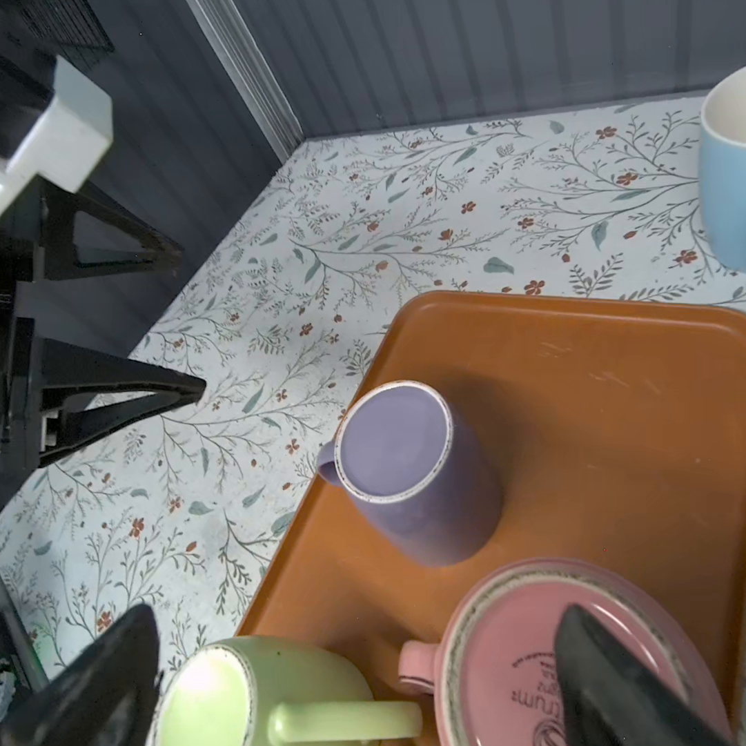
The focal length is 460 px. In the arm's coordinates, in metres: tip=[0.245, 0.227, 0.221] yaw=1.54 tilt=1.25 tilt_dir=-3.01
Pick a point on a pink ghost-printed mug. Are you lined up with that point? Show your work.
Pink ghost-printed mug: at (488, 669)
Where the gripper would land if it went straight down: (471, 703)
Error right in the image ~ 0.007 m
Error up in the image ~ 0.009 m
Image right, in the arm's axes = (cos(yaw), sin(yaw)) = (cos(1.54), sin(1.54)) = (0.031, 1.000)
Image up, in the arm's axes = (-sin(yaw), cos(yaw)) = (-1.000, 0.031)
Move = error right * image right + error up * image up = 0.007 * (0.031, 1.000) + 0.009 * (-1.000, 0.031) = (-0.009, 0.007) m
New position = tip + move = (0.245, 0.227) + (-0.009, 0.007) = (0.236, 0.234) m
Length of the move = sqrt((-0.009)**2 + 0.007**2) = 0.011 m
Lined up (within 0.02 m)? 0.011 < 0.02, so yes
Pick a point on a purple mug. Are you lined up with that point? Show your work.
Purple mug: at (406, 459)
Where the gripper would land if it went straight down: (471, 703)
Error right in the image ~ -0.024 m
Error up in the image ~ 0.110 m
Image right, in the arm's axes = (cos(yaw), sin(yaw)) = (cos(1.54), sin(1.54)) = (0.031, 1.000)
Image up, in the arm's axes = (-sin(yaw), cos(yaw)) = (-1.000, 0.031)
Move = error right * image right + error up * image up = -0.024 * (0.031, 1.000) + 0.110 * (-1.000, 0.031) = (-0.111, -0.021) m
New position = tip + move = (0.245, 0.227) + (-0.111, -0.021) = (0.134, 0.206) m
Length of the move = sqrt((-0.111)**2 + (-0.021)**2) = 0.113 m
Lined up (within 0.02 m)? 0.113 >= 0.02, so no
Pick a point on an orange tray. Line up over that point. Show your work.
Orange tray: at (613, 401)
Where the gripper would land if it went straight down: (471, 703)
Error right in the image ~ 0.096 m
Error up in the image ~ 0.164 m
Image right, in the arm's axes = (cos(yaw), sin(yaw)) = (cos(1.54), sin(1.54)) = (0.031, 1.000)
Image up, in the arm's axes = (-sin(yaw), cos(yaw)) = (-1.000, 0.031)
Move = error right * image right + error up * image up = 0.096 * (0.031, 1.000) + 0.164 * (-1.000, 0.031) = (-0.161, 0.101) m
New position = tip + move = (0.245, 0.227) + (-0.161, 0.101) = (0.084, 0.328) m
Length of the move = sqrt((-0.161)**2 + 0.101**2) = 0.190 m
Already lined up (within 0.02 m)? 0.190 >= 0.02, so no
